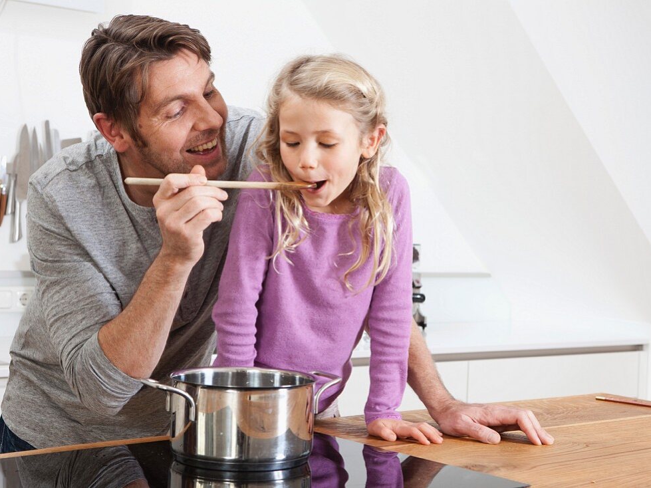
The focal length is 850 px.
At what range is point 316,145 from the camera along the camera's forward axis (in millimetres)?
1251

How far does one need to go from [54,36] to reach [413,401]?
5.14 ft

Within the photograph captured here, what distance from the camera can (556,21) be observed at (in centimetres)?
248

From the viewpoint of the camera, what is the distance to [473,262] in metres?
3.52

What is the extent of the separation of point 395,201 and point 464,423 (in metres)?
0.38

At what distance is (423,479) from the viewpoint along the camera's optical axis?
3.04 feet

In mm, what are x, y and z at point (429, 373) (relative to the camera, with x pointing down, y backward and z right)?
(205, -1344, 163)

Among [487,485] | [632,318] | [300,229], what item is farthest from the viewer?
[632,318]

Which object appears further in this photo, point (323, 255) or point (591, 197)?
point (591, 197)

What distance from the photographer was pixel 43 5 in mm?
2571

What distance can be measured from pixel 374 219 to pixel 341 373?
0.26 metres

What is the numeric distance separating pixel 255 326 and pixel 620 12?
169 cm

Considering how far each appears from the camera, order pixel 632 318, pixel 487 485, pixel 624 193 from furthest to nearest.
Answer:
pixel 632 318
pixel 624 193
pixel 487 485

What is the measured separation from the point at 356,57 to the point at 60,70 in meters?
1.03

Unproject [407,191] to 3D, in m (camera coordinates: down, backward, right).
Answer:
(-0.09, -1.40, 0.13)

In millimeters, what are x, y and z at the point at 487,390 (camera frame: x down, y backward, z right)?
(471, -2741, 521)

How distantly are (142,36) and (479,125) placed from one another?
5.90ft

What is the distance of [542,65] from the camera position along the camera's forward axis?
8.23 feet

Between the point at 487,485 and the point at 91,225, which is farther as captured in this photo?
the point at 91,225

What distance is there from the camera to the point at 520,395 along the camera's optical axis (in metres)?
2.82

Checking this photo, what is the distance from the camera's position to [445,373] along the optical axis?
2.66 metres

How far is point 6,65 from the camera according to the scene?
2534mm

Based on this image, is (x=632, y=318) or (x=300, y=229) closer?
(x=300, y=229)
